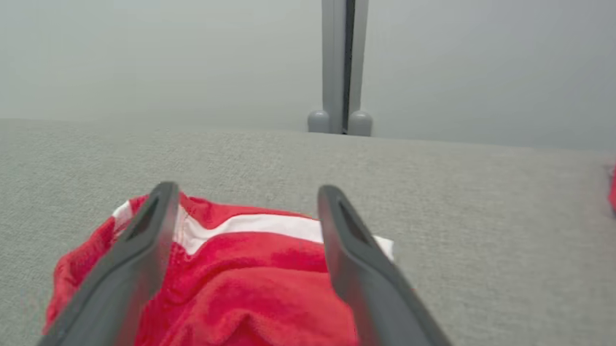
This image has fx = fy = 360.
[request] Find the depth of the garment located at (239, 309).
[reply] The distance between the lens and the garment located at (239, 309) is 5.4 in.
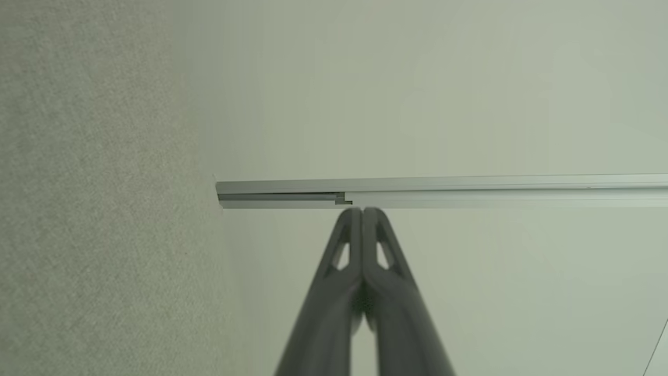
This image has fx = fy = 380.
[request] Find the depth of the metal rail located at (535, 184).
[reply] The distance between the lens and the metal rail located at (535, 184) is 27.9 in.
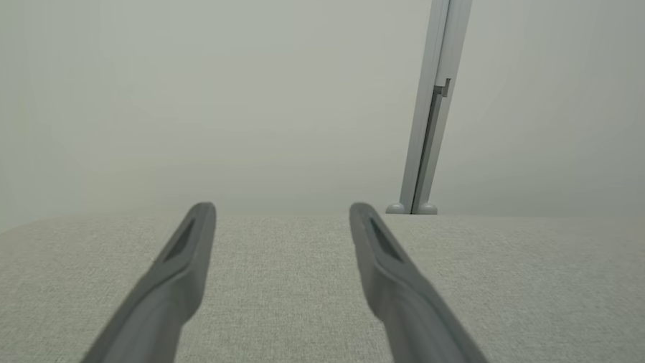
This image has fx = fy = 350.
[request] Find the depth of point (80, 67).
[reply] The distance between the lens and point (80, 67) is 24.8 in.
